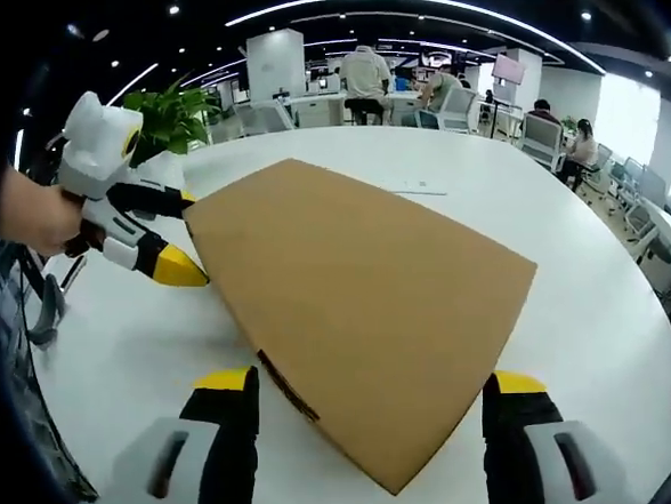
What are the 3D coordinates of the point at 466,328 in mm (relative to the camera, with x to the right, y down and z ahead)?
(57, 34, 91)

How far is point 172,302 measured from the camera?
250 millimetres

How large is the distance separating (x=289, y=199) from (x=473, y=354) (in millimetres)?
174

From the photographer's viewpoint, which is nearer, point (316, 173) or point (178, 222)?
point (316, 173)

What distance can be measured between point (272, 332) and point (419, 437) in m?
0.075

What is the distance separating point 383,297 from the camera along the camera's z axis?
110 millimetres

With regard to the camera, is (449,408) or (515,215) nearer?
(449,408)

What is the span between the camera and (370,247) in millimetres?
139

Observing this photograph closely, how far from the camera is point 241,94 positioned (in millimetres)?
4499

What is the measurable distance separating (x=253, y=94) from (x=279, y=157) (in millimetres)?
5211

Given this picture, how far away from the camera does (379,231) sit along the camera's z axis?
15.0 cm

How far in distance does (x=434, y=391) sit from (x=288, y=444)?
0.418ft

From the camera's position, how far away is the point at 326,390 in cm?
7.9

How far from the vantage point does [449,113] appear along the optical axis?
1.958 meters

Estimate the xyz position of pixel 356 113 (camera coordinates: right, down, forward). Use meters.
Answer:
(0.192, -1.532, 2.341)

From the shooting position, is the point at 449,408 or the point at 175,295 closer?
the point at 449,408

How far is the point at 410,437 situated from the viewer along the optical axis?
61 millimetres
